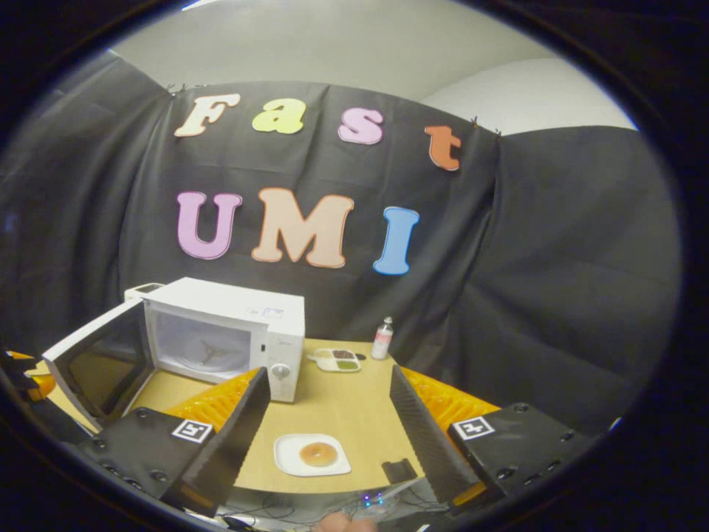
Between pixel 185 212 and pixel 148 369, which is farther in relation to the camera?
pixel 185 212

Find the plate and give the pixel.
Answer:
[292,462]

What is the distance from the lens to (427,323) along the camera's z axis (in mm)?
1105

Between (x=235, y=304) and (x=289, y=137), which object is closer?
(x=235, y=304)

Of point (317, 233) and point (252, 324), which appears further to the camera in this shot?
point (317, 233)

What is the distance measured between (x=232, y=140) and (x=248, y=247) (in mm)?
532

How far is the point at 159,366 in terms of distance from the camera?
0.427m

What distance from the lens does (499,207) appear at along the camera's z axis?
96.6 centimetres

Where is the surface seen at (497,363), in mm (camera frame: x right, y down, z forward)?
(625, 458, 798)

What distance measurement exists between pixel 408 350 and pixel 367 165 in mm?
998

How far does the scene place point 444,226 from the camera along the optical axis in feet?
3.327

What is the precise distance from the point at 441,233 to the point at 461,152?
49.5 cm

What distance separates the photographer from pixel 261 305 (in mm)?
591

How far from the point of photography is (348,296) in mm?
961

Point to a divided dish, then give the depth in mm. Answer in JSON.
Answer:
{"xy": [336, 360], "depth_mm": 780}

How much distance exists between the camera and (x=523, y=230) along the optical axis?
824 millimetres

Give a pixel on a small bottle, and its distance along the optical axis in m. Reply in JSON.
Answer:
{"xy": [382, 338], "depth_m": 0.866}

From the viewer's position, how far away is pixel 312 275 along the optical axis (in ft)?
2.999

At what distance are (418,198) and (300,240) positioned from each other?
539 millimetres

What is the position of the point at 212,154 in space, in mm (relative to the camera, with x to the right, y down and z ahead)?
(-569, -534, 743)
